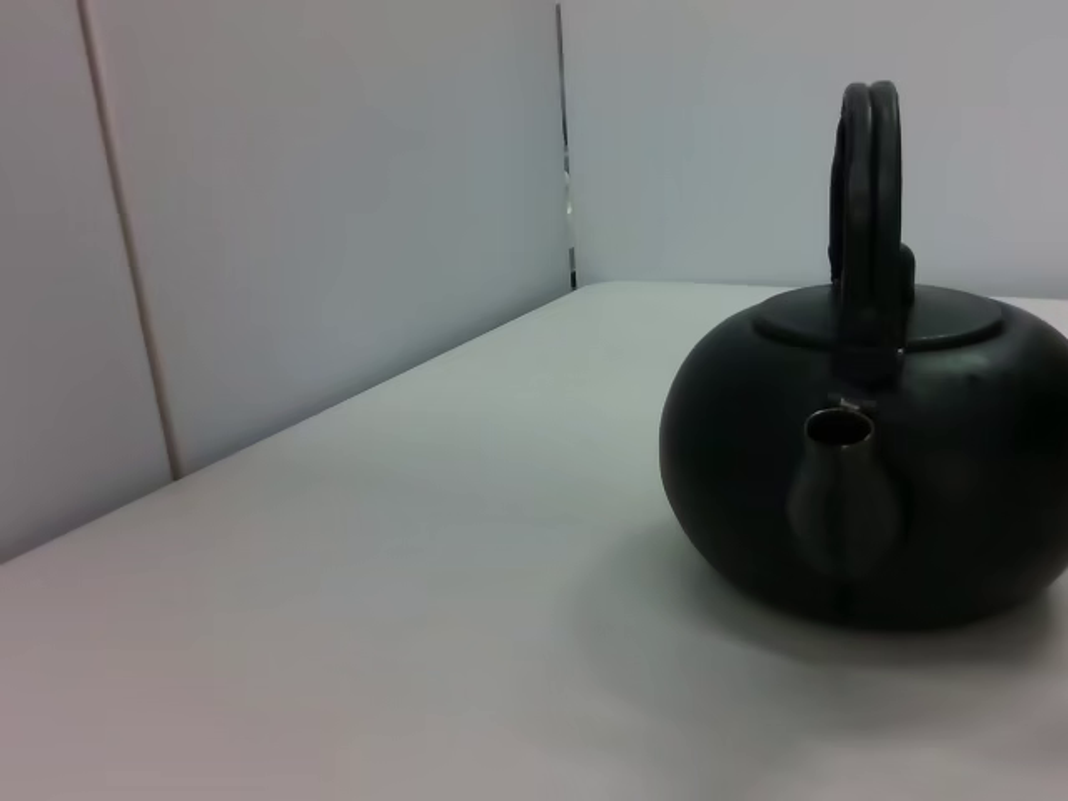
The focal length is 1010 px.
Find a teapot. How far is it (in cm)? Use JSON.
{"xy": [868, 459], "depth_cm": 22.8}
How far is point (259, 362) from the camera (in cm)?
51.5
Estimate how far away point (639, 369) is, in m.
0.576
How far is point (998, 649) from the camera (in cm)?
29.2
